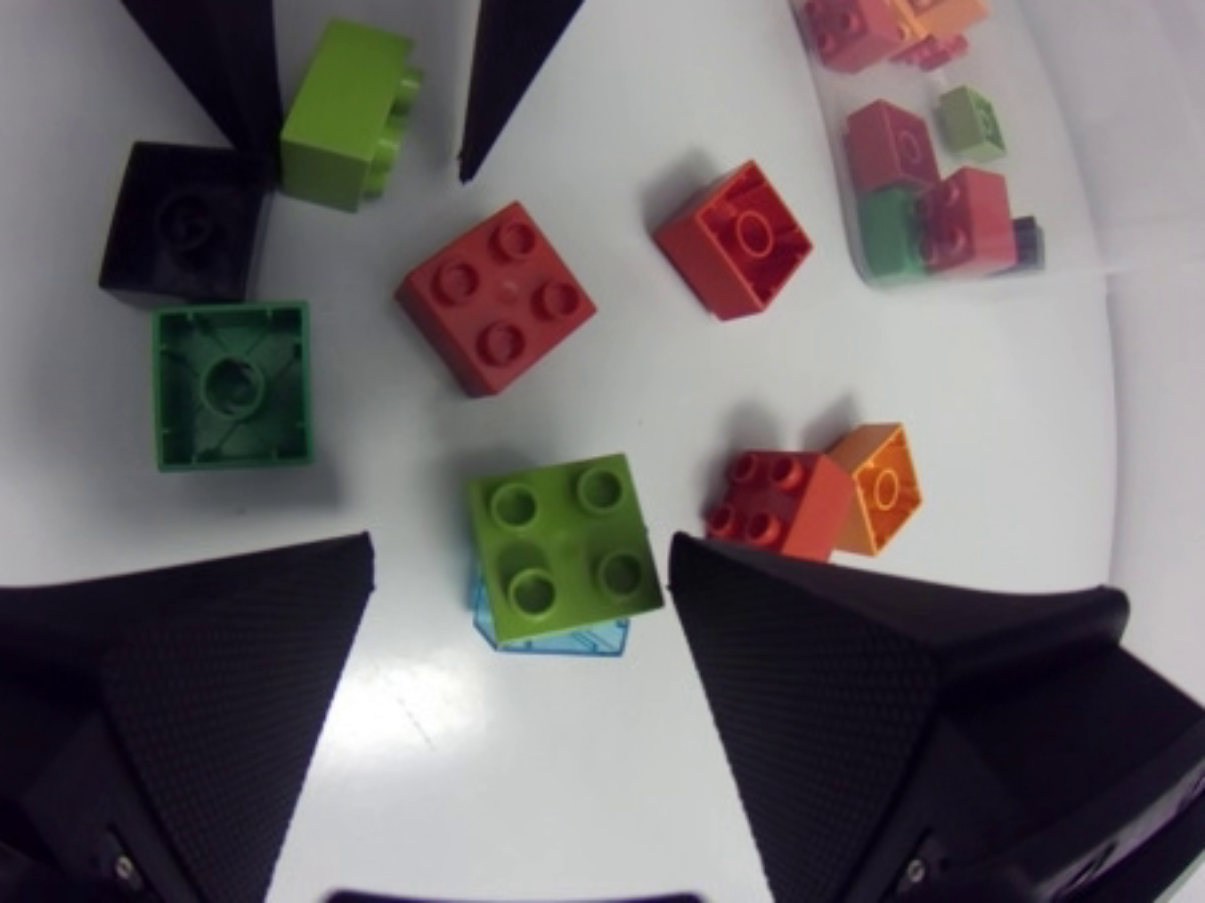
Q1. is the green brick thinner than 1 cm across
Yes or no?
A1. no

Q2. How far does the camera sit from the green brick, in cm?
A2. around 10.9 cm

